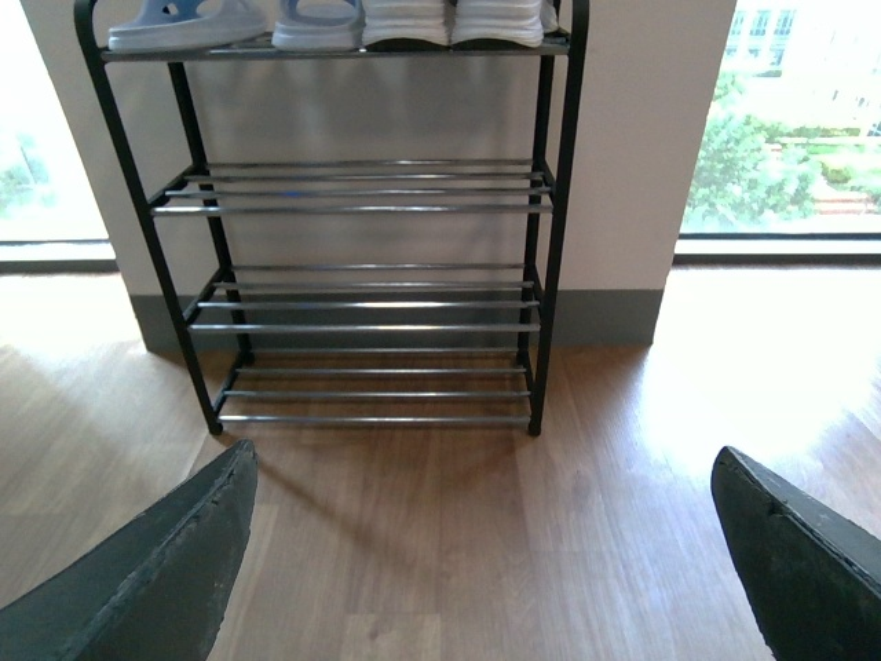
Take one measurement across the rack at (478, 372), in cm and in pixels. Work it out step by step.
True size ≈ 50.8 cm
Edge pixels: (138, 217), (566, 217)
Size in pixels = 566 − 138 = 428 px
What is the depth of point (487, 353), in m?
1.014
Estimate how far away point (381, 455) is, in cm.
79.7
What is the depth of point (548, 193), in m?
0.697
